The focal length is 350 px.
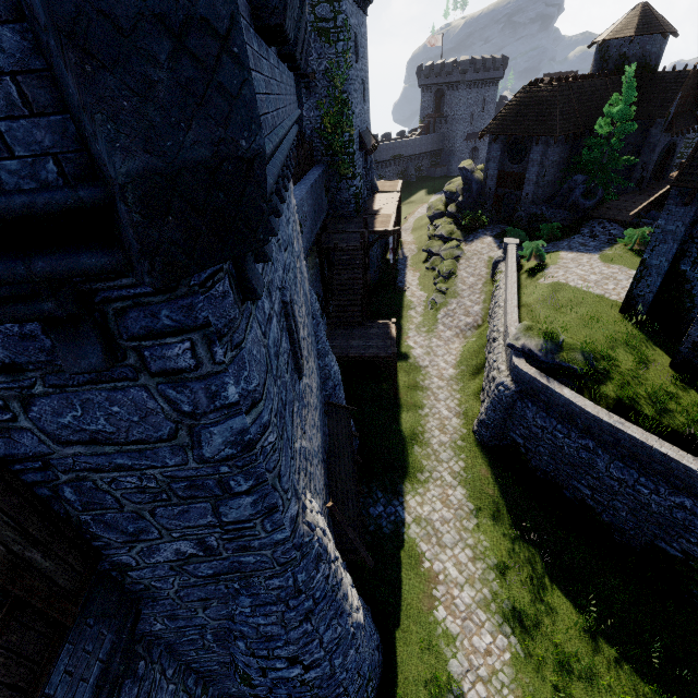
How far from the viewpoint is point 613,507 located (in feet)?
40.4

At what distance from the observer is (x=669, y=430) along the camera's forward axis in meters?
11.3

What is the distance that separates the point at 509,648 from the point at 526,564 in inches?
111

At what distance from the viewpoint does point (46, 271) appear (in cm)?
202

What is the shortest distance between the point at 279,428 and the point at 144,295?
8.54ft

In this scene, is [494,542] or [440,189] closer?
[494,542]

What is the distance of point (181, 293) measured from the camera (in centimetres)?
269

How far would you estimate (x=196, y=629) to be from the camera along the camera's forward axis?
6531 mm

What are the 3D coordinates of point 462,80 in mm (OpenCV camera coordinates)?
(18900, -44582, 57875)

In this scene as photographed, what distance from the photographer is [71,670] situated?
4.28 m

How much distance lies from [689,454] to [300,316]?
13.3m

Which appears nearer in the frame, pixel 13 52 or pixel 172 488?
pixel 13 52

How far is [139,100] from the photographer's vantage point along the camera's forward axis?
1558mm

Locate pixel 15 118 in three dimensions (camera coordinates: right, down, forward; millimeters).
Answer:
(-1487, -1029, 1558)

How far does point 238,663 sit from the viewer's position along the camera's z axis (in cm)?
720

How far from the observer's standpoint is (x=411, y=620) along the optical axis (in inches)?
472

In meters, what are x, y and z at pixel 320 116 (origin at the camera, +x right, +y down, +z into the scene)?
(-2.07, -16.66, 24.97)

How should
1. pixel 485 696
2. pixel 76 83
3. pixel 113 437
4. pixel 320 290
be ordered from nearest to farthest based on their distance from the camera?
pixel 76 83, pixel 113 437, pixel 485 696, pixel 320 290

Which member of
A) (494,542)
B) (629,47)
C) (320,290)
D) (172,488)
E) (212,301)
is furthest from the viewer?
(629,47)

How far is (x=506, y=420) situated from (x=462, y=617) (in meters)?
7.70

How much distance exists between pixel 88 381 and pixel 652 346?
19.3 meters

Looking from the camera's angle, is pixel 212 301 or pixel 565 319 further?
pixel 565 319

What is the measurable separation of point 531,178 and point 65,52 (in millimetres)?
35347
